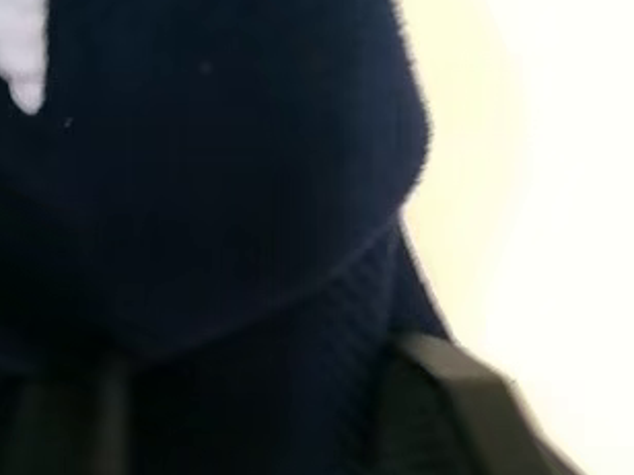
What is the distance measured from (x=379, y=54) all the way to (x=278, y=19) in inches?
0.42

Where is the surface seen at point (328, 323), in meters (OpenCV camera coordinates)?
(0.001, 0.009, 0.084)

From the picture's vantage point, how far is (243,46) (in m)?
0.075

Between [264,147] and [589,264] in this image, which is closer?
[264,147]

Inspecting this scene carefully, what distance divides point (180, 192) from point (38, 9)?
2.1cm

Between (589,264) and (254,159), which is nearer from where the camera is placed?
(254,159)

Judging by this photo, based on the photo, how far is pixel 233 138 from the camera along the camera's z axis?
0.077 metres

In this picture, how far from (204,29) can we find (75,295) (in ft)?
0.093

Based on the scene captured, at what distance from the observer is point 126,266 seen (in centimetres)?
7.8

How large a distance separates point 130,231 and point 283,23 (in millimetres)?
24

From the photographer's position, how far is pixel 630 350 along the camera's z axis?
107 mm

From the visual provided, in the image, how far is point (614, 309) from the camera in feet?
0.349

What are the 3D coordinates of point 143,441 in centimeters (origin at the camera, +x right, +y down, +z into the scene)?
(-1.8, 2.1, 8.1)

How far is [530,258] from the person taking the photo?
104 mm

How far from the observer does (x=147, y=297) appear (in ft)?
0.261

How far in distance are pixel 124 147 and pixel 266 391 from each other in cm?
2.9

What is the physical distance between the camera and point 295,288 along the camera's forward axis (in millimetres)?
81

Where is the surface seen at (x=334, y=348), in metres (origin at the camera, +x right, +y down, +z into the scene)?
(0.002, 0.011, 0.085)

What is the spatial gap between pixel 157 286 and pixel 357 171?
22 mm

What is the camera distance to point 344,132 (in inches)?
3.10
